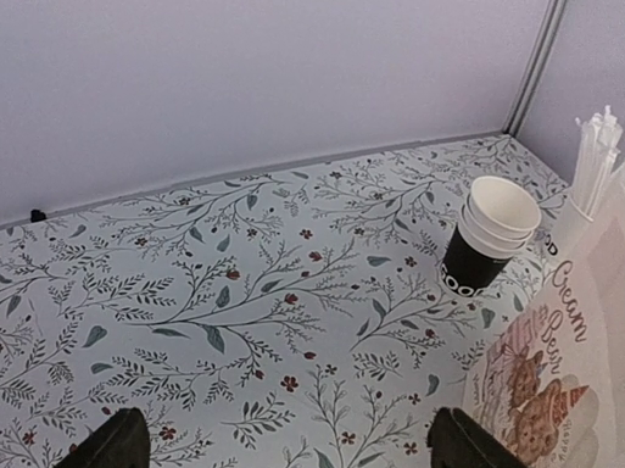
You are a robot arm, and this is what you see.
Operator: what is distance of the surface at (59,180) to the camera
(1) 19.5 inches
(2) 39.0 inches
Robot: 1
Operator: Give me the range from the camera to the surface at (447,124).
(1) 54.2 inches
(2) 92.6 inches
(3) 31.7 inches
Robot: 3
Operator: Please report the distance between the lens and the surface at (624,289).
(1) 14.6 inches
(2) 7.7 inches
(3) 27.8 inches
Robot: 2
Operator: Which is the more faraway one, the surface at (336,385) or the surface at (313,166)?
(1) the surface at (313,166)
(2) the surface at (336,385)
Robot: 1
